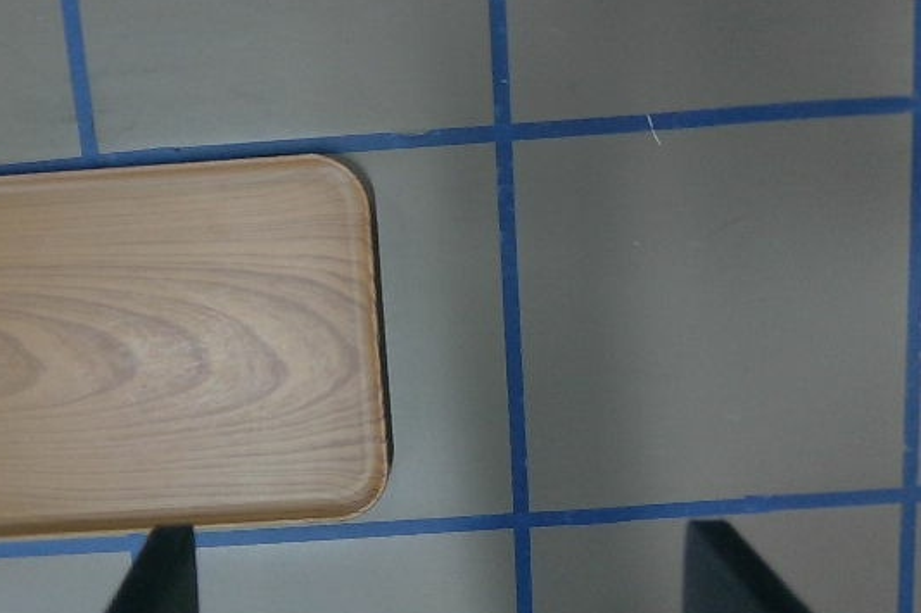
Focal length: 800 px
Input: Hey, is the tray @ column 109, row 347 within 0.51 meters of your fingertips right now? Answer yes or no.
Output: yes
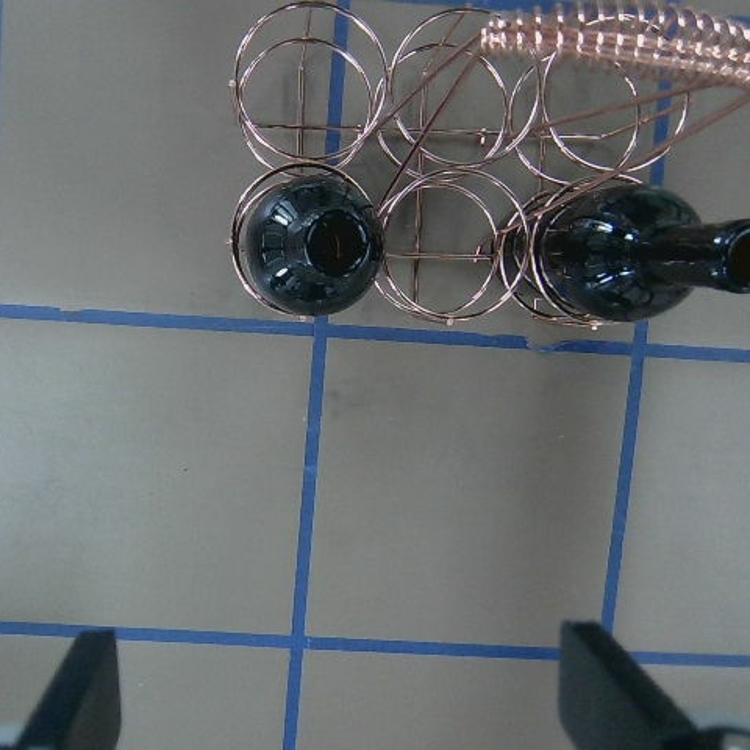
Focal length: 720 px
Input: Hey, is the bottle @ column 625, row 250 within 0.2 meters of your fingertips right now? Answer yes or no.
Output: no
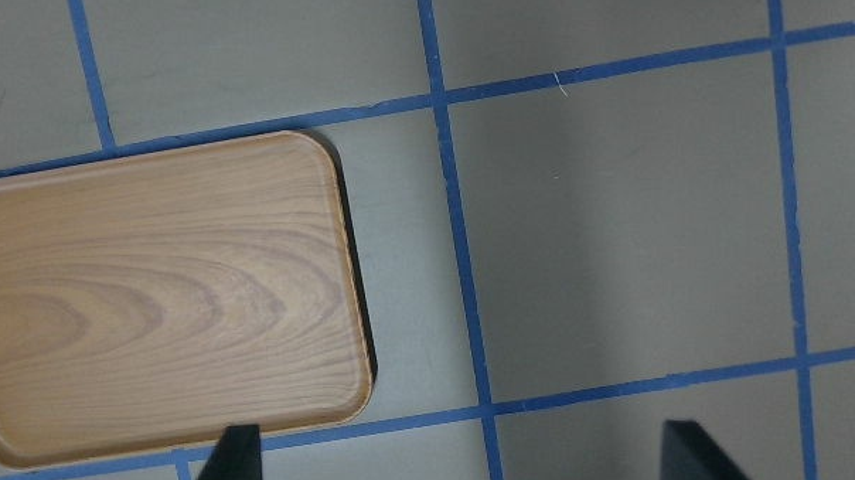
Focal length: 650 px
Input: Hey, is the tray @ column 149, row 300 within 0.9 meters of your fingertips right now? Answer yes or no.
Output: yes
